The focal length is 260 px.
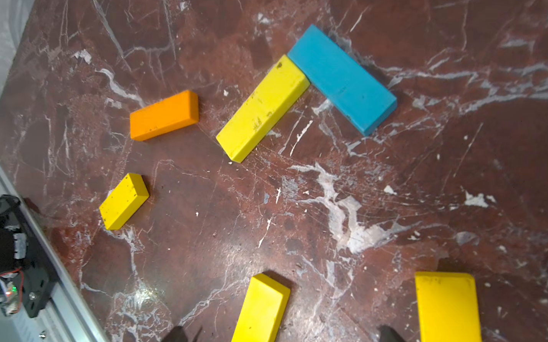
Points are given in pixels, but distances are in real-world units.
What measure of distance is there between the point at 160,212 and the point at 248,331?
15.0 cm

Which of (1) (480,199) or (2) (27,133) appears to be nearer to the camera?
(1) (480,199)

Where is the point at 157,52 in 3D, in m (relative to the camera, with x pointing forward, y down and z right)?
(0.315, -0.128, -0.136)

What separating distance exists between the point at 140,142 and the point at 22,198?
277 mm

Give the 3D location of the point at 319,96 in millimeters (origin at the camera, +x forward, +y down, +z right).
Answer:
(215, -56, 37)

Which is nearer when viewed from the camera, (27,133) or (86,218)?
(86,218)

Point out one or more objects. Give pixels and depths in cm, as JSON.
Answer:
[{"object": "yellow block", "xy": [263, 109], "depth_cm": 22.0}]

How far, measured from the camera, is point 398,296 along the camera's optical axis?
0.169 metres

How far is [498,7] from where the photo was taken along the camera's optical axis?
169mm

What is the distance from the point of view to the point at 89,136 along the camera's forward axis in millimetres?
356

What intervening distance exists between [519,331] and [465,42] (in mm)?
170

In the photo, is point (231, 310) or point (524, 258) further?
point (231, 310)

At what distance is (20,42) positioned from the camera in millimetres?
487

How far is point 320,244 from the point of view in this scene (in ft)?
0.644

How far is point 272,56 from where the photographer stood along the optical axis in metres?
0.242

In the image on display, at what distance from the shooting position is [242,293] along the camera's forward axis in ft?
0.723

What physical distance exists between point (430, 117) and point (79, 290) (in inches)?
16.50

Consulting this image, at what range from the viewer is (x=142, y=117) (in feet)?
0.949
